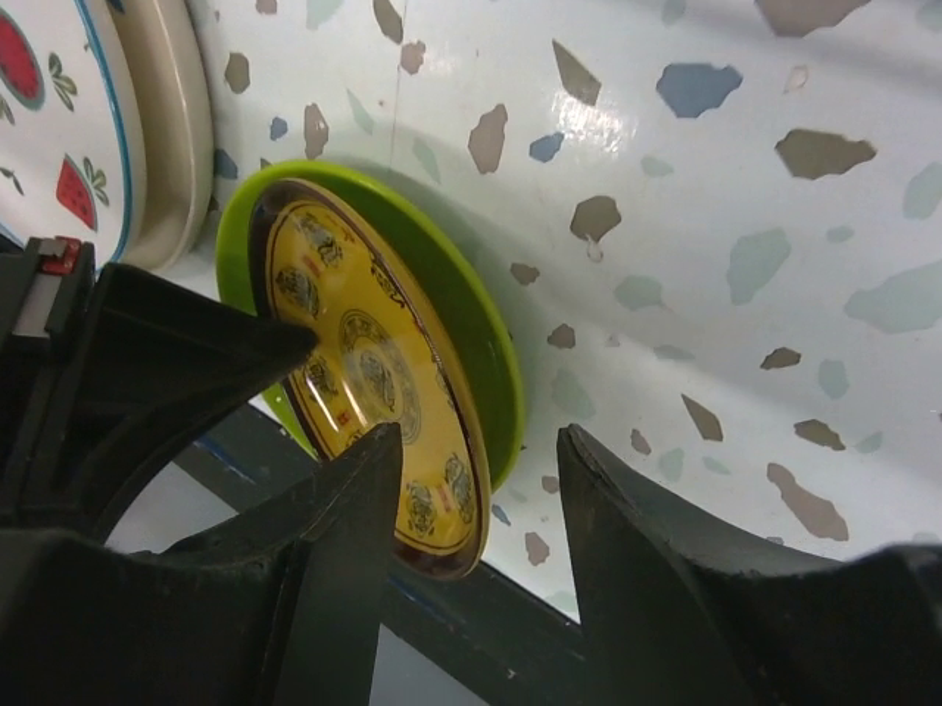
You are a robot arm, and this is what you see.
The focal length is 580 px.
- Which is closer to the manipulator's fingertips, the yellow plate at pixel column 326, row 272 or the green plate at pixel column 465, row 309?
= green plate
